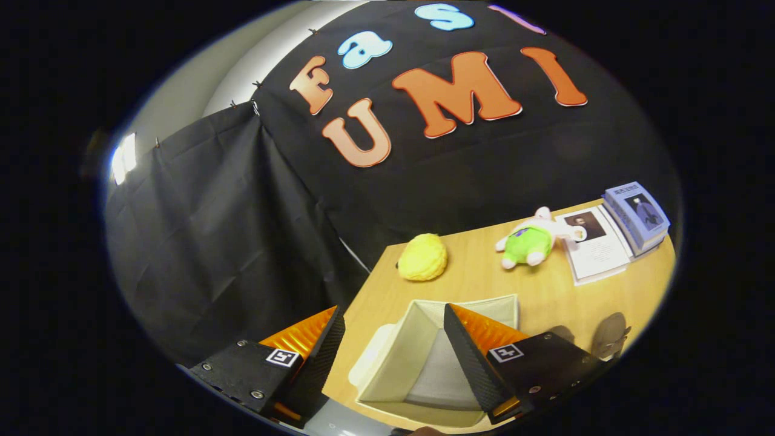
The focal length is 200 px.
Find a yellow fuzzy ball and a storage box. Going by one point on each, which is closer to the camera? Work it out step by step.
Yellow fuzzy ball: at (422, 257), depth ≈ 54.6 cm
Storage box: at (418, 363), depth ≈ 29.9 cm
Compare the depths: 29.9 < 54.6
Closer to the camera: storage box
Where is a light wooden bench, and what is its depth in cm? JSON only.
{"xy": [545, 297], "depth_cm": 31.5}
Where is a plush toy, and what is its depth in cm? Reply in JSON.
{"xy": [533, 239], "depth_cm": 36.1}
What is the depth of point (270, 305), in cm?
71.3
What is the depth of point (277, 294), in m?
0.749
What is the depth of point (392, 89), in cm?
53.2
